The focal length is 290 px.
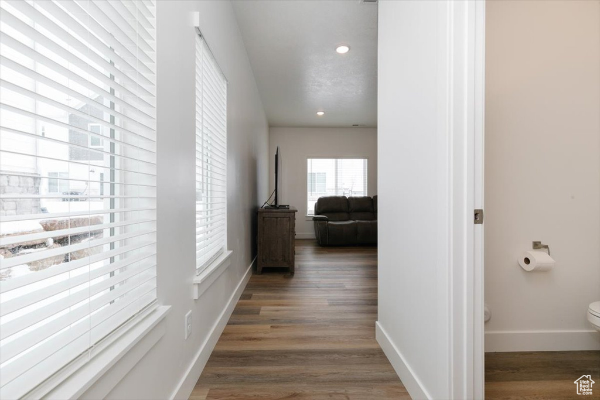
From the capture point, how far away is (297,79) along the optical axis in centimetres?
395

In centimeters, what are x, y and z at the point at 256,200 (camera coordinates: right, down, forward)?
(-65, 0, 432)

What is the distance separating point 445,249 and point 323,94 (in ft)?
12.8

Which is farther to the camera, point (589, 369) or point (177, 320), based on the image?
point (589, 369)

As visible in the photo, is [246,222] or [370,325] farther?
[246,222]

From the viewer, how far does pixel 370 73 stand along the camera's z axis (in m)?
3.75

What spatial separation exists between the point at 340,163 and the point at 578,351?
18.2ft

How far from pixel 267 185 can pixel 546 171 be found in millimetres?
4657

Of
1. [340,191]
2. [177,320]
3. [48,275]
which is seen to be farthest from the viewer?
[340,191]

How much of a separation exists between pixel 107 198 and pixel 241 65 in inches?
98.3

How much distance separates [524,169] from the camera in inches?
68.9

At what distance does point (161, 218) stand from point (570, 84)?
2413mm

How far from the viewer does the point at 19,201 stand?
0.60 m

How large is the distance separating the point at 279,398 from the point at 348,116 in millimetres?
5275

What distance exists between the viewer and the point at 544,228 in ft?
5.79

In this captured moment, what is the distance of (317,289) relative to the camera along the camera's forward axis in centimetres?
304

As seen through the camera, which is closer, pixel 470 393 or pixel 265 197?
pixel 470 393

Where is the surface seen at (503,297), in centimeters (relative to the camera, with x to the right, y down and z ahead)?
(125, 60, 176)

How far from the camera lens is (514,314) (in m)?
1.77

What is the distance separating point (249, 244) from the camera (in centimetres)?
353

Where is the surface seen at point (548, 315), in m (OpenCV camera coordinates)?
(1.55, 0.72, 1.78)

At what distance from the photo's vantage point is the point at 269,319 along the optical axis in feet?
7.54

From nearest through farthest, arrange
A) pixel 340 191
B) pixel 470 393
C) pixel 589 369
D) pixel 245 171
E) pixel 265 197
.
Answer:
pixel 470 393, pixel 589 369, pixel 245 171, pixel 265 197, pixel 340 191
